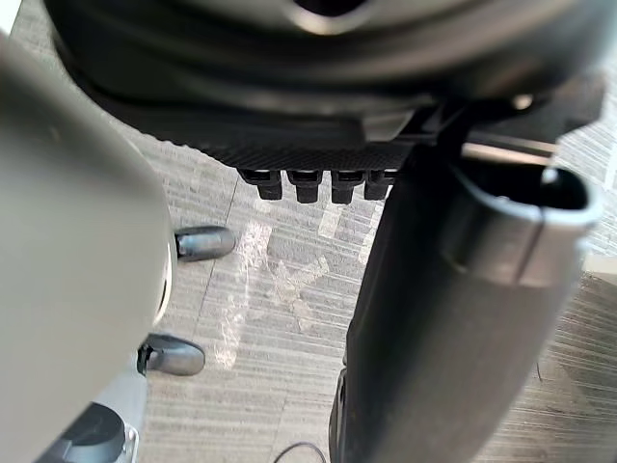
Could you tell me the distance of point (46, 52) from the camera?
1.503 ft

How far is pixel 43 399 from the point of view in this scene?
0.128 meters

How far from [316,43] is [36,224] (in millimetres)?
137

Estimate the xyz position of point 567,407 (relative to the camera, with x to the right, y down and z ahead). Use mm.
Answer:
(833, 550, 962)

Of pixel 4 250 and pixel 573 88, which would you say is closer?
pixel 573 88

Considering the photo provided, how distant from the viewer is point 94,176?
15.1cm

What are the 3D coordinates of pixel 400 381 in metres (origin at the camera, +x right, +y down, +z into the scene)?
(0.015, 0.026, 0.056)

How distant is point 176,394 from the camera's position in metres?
0.565

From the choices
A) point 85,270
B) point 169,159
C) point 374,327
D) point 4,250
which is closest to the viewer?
point 374,327

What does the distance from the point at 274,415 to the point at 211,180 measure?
51.5 cm

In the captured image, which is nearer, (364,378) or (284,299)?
(364,378)

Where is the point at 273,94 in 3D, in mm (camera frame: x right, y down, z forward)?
(-7, -23, 43)

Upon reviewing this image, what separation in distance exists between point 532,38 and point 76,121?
0.205 m

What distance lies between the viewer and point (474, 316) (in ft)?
0.146

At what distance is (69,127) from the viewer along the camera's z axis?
0.144m

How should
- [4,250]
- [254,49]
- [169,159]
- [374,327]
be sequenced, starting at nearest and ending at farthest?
[254,49] < [374,327] < [4,250] < [169,159]

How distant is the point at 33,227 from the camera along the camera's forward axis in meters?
0.111

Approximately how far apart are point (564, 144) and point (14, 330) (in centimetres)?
116.5

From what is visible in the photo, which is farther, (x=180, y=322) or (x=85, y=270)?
(x=180, y=322)

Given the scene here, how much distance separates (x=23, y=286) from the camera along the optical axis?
10.9 cm

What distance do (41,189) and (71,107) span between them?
0.242 feet

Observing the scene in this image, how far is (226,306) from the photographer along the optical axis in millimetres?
580

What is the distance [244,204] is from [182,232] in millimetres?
125
